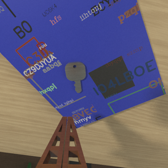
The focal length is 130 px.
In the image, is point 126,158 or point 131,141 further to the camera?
point 126,158

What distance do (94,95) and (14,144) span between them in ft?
0.739

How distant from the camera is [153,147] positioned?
283 millimetres

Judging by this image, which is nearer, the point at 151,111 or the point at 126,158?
the point at 151,111

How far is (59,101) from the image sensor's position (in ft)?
0.577

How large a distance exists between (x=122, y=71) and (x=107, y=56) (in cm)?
2.7

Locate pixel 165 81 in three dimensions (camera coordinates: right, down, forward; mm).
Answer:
(116, -4, 188)

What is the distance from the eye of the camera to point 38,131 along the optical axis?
0.809 feet

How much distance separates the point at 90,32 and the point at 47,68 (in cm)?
6.3

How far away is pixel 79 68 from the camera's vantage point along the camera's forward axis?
145 mm

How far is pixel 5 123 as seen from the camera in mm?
232

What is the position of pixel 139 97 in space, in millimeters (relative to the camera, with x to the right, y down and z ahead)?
(74, 19, 175)

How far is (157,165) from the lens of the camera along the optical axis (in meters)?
0.328

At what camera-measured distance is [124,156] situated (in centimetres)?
30.1

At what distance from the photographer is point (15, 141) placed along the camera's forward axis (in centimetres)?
26.4

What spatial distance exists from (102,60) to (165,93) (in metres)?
0.098

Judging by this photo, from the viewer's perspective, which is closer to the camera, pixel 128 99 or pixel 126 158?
pixel 128 99

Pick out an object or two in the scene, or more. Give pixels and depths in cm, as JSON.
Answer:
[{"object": "book", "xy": [73, 39], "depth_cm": 13.0}, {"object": "key", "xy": [76, 73], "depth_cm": 14.9}]
